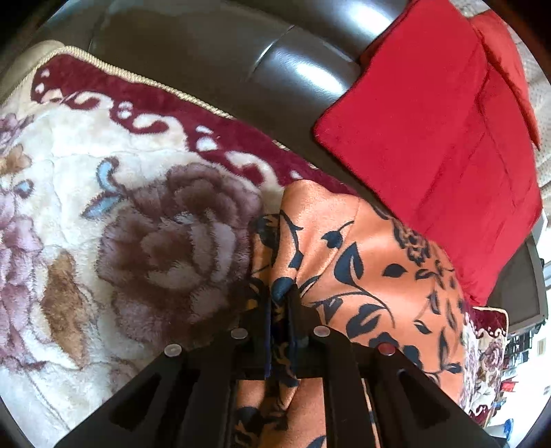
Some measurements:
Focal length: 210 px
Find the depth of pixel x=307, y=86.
19.9 cm
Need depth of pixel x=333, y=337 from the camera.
7.4 cm
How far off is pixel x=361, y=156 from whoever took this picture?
24.1 cm
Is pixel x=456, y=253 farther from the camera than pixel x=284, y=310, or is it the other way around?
Pixel x=456, y=253
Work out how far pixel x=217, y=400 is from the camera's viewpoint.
4.6 cm
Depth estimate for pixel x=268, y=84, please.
19.7 cm
